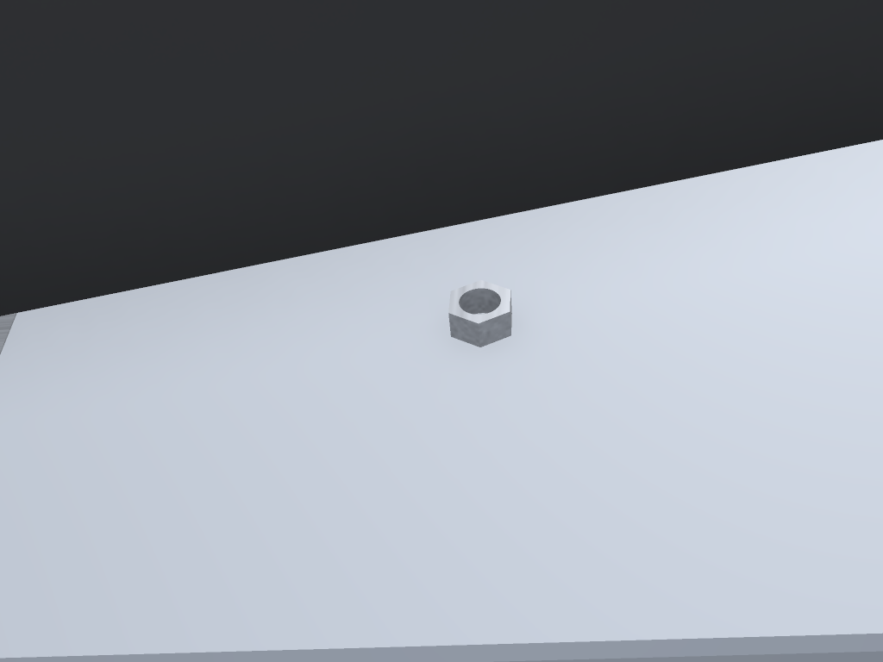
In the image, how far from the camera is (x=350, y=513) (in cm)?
22.9

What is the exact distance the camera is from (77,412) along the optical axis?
0.840 ft

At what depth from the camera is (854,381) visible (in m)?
0.245

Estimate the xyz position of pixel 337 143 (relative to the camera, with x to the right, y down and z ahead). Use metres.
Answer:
(-0.023, -0.041, 0.275)

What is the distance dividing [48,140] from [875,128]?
0.640 feet

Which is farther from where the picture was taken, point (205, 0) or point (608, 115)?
point (608, 115)

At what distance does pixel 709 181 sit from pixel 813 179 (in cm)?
2.5

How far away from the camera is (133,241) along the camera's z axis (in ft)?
0.915

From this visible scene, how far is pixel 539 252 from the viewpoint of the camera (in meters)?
0.286

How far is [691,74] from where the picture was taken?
0.937 feet

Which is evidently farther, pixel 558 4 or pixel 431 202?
pixel 431 202

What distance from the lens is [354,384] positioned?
256 mm

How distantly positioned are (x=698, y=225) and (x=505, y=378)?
68 millimetres

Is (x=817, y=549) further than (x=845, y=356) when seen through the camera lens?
No

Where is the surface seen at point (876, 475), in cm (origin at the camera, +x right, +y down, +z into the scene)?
(7.9, 2.6, 22.6)

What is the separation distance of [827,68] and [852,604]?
0.461 ft

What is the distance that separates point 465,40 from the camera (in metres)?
0.267
